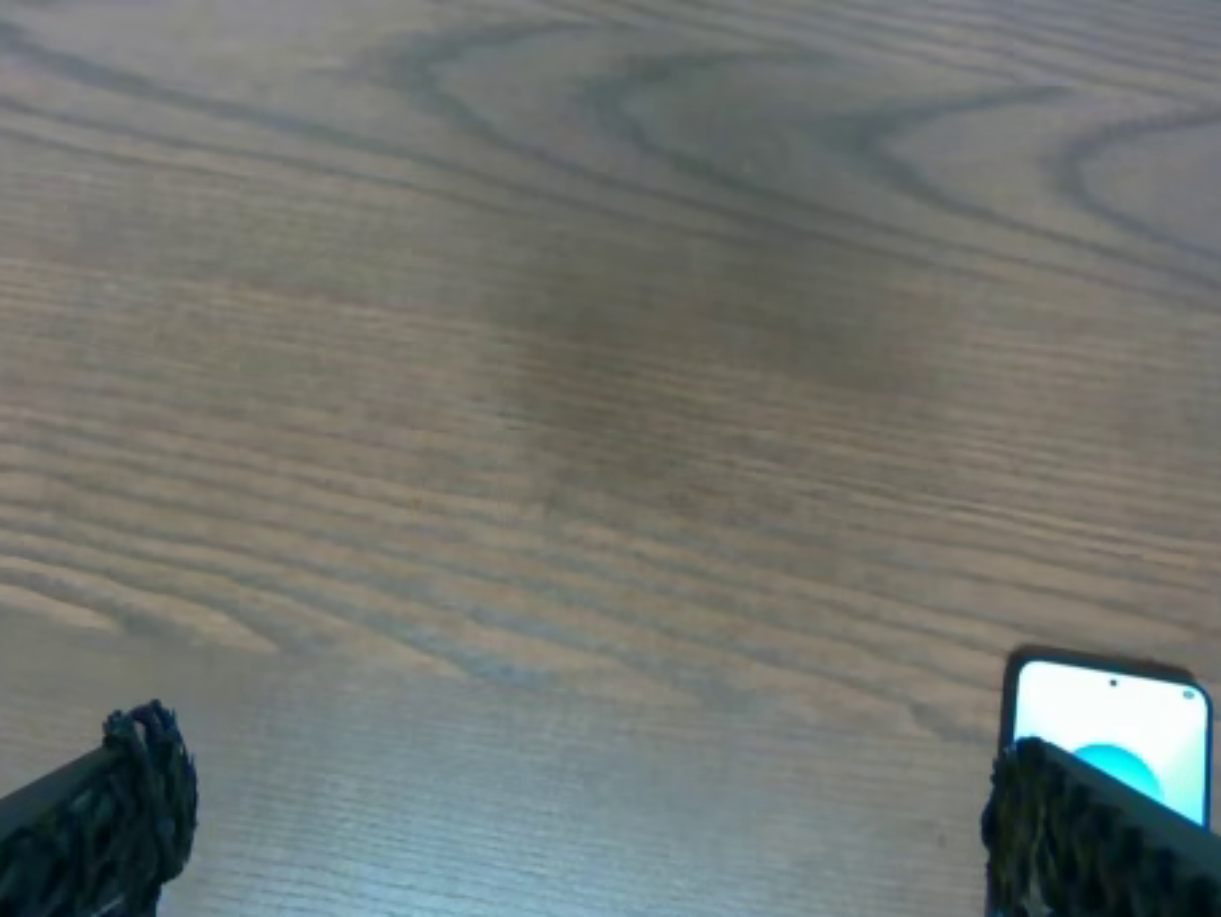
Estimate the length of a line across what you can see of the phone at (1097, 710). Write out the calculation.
True size ~ 7.8 cm
Endpoints: (1003, 674), (1209, 754)
Size in pixels = sqrt((1209 - 1003)**2 + (754 - 674)**2) = 221 px
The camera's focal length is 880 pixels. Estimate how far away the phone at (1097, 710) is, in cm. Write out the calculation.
Depth = focal length * true size / size in pixels = 880 * 7.8 / 221 = 31.1 cm
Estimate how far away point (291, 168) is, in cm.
37.0
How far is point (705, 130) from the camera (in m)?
0.378
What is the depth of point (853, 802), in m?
0.324
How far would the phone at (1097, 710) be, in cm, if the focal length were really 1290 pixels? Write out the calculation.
Depth = focal length * true size / size in pixels = 1290 * 7.8 / 221 = 45.5 cm
